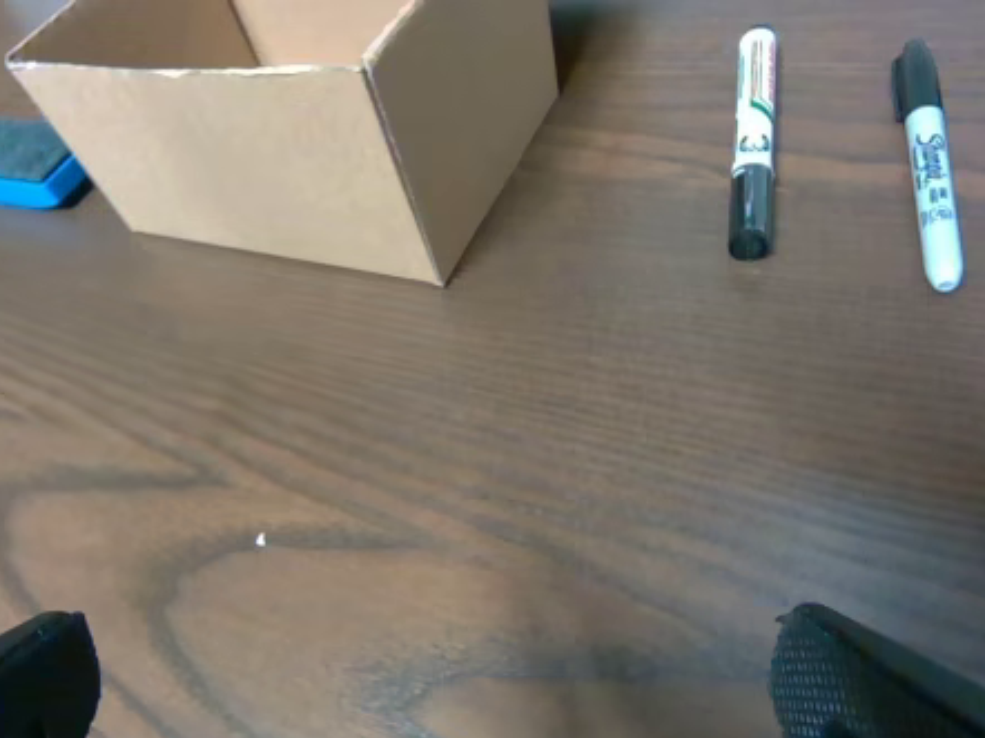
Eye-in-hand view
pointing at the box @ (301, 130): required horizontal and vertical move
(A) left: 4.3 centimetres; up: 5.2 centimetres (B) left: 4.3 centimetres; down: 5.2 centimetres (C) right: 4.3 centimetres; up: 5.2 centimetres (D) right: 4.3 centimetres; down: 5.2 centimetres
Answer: (A) left: 4.3 centimetres; up: 5.2 centimetres
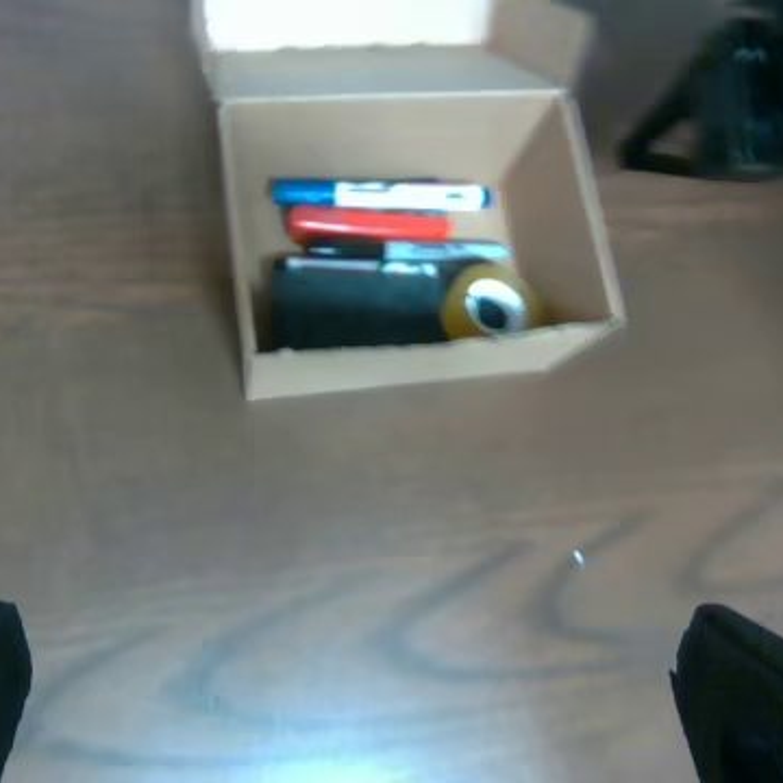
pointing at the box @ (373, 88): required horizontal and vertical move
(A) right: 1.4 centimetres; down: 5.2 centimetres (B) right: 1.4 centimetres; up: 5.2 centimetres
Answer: (B) right: 1.4 centimetres; up: 5.2 centimetres
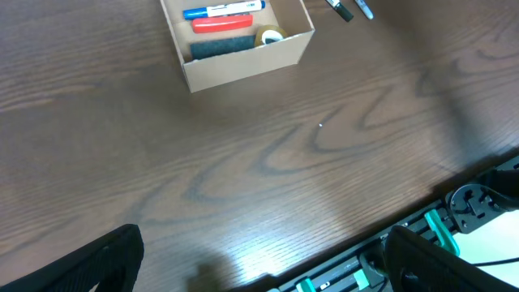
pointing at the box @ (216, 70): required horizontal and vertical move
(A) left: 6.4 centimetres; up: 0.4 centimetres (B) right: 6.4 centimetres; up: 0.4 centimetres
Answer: (A) left: 6.4 centimetres; up: 0.4 centimetres
